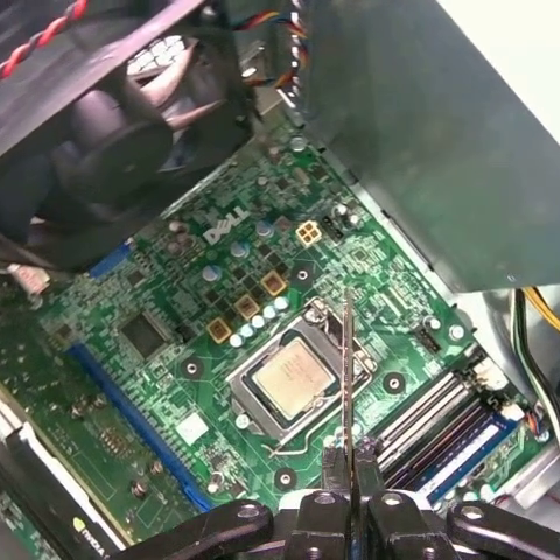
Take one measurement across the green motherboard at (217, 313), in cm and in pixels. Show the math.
Actual span ≈ 17.8 cm
Edge pixels: (52, 447), (358, 200)
Span in pixels = sqrt((358 - 52)^2 + (447 - 200)^2) = 393 px
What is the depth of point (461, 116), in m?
0.135
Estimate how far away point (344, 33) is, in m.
0.156
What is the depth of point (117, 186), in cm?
15.1
